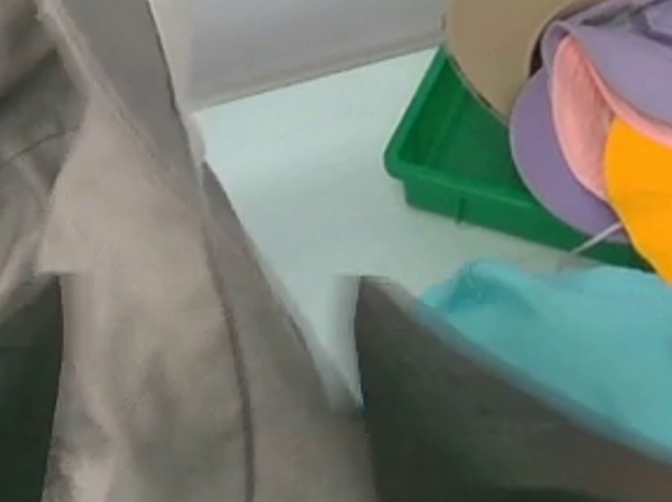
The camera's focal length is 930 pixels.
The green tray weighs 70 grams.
- How far away does the point at <562, 349> sit from the point where this was shot?
- About 409 mm from the camera.
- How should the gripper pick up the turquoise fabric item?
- Pinch a fold and lift gently.
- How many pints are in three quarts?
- There are six pints in three quarts.
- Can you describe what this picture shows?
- A gripper's dark fingers are in front of greyish-beige fabric, with a turquoise fabric item and a green tray with colourful hat-like fabric items at the right.
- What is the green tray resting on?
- The green tray is resting on a pale, whitish surface.
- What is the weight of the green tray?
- 70 grams
- Tell me if point <656, 378> is nearer to the camera than 800 mm.
- yep
